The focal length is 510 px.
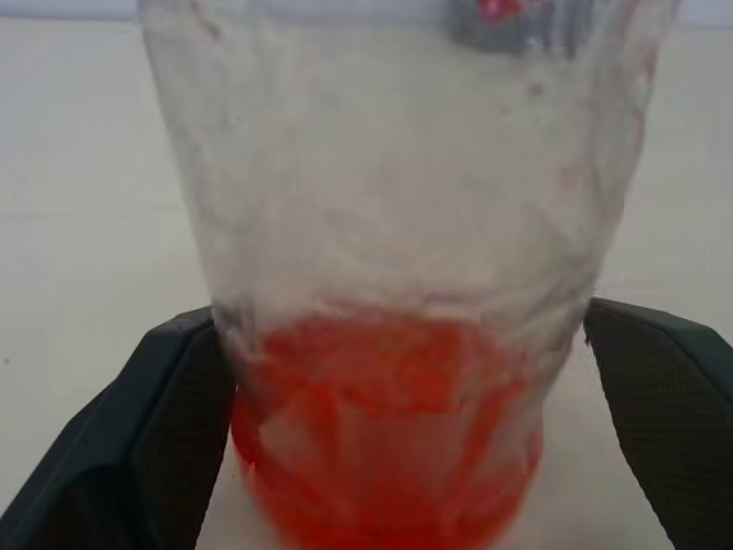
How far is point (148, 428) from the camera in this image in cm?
6.1

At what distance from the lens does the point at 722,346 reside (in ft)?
0.230

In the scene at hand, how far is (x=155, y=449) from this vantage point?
6.2cm

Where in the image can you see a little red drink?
(385, 449)

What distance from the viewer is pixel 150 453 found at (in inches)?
2.42

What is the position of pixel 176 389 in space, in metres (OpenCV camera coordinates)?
(-0.025, 0.015, 0.068)

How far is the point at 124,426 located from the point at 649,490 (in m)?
0.076

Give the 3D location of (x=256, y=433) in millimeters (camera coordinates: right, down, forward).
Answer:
(-20, 28, 91)

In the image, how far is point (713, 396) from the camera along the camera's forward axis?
64 mm

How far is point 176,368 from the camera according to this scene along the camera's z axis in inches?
2.74

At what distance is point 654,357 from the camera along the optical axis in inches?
2.98

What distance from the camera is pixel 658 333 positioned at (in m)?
0.075
